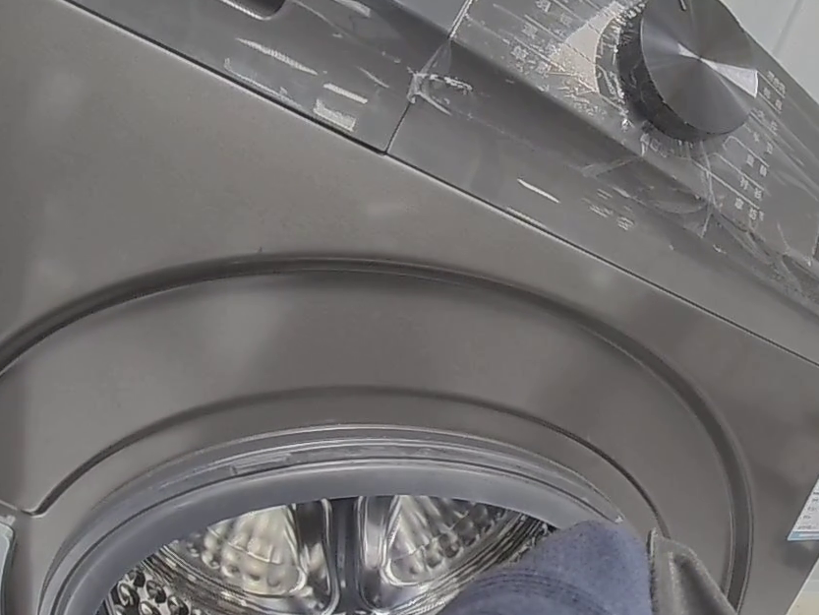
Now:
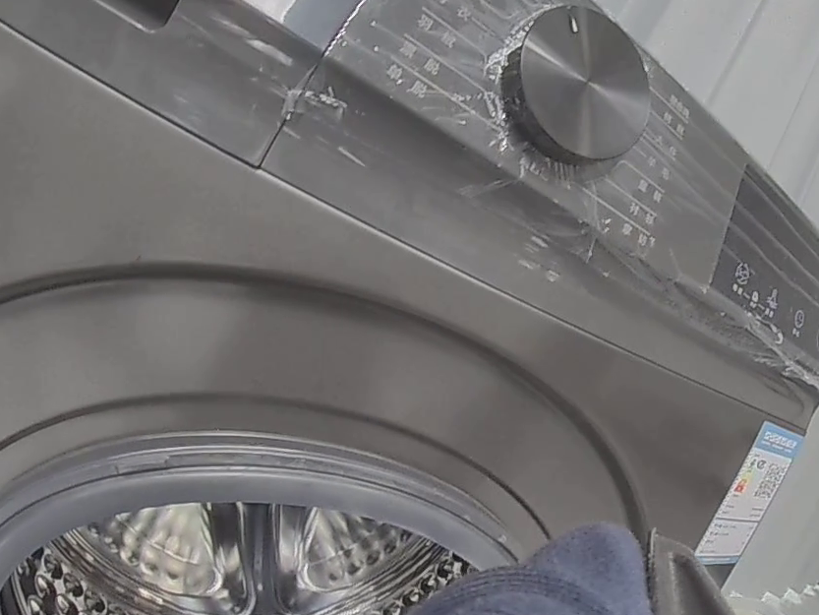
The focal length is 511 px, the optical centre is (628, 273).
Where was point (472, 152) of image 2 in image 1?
[597, 131]
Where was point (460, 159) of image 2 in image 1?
[585, 139]
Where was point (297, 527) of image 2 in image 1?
[380, 523]
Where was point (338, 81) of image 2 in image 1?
[463, 63]
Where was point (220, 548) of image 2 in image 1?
[304, 547]
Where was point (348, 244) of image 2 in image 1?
[476, 228]
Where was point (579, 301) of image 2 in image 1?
[695, 278]
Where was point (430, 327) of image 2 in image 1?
[554, 309]
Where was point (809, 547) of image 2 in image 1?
out of view
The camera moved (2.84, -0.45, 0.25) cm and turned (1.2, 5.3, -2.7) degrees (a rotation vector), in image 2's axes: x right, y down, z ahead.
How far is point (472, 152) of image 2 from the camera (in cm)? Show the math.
In image 1: (597, 131)
Lens distortion: small
Without the rotation = (597, 131) rotated by (-1.2, -5.3, 2.7) degrees = (556, 139)
Shift in x = 556 - 472 = 84 px
Pixels from centre = 556 - 628 = -72 px
Depth = (focal length * move right - pixels from centre * move ahead) / shift = (511 * 2.84 - (-72) * 0.25) / 84 = (1451.24 - (-18)) / 84 = 1469.24 / 84 = 17.5 cm
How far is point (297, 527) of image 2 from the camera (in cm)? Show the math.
In image 1: (380, 523)
Lens distortion: too large to triangulate
Depth: about 42.3 cm
